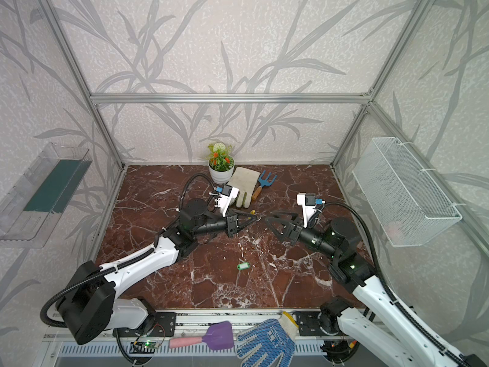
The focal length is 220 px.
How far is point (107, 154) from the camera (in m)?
1.15
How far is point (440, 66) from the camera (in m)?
0.70
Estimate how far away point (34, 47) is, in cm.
70.4
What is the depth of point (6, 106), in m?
0.61
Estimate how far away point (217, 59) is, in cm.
87.7
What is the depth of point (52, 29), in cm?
75.3
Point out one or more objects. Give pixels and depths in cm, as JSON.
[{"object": "green key tag", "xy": [241, 266], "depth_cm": 87.9}, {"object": "blue dotted work glove", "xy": [277, 336], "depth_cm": 72.4}, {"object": "aluminium frame rail", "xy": [95, 97], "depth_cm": 95.9}, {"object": "white wire mesh basket", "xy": [404, 211], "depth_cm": 79.7}, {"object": "white pot with plant", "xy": [221, 162], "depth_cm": 102.8}, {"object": "purple scoop pink handle", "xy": [219, 335], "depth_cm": 72.6}]
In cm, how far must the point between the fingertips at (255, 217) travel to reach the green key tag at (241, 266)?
29.1
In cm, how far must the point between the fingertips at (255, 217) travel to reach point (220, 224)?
11.9
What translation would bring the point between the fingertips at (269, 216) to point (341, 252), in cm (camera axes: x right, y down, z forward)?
14.0, 6.7, -14.1
